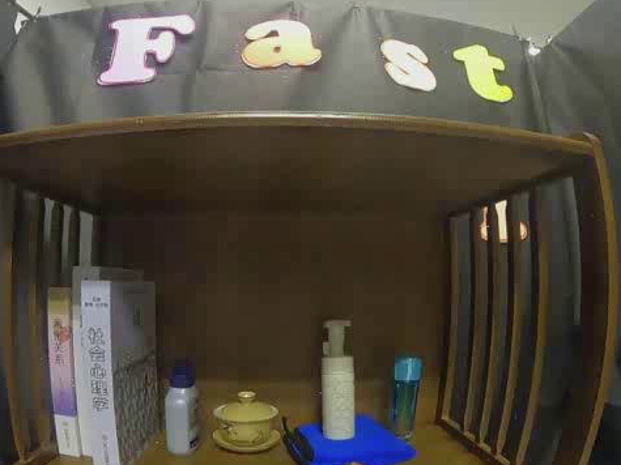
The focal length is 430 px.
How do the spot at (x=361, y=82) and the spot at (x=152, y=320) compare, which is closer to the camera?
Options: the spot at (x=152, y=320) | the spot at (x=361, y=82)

the spot at (x=152, y=320)

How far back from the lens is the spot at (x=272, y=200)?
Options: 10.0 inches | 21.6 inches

21.6 inches

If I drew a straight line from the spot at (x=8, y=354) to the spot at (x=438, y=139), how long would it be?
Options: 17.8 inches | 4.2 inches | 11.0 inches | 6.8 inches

17.8 inches

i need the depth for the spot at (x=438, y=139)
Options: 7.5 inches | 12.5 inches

12.5 inches

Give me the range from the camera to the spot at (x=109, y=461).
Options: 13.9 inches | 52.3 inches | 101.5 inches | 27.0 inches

13.9 inches

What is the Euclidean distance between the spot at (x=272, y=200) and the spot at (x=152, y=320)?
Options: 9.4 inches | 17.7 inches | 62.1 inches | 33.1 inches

9.4 inches

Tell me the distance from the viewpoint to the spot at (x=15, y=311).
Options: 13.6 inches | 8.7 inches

13.6 inches

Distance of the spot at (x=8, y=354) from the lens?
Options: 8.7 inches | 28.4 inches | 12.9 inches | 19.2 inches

12.9 inches

